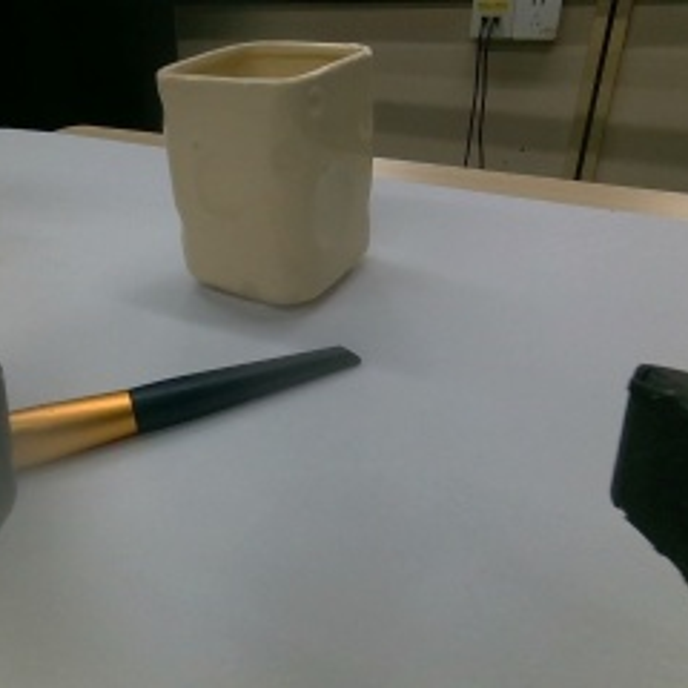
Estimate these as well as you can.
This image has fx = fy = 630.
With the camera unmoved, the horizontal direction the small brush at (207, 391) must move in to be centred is right.
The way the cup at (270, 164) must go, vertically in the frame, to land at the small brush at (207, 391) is down.
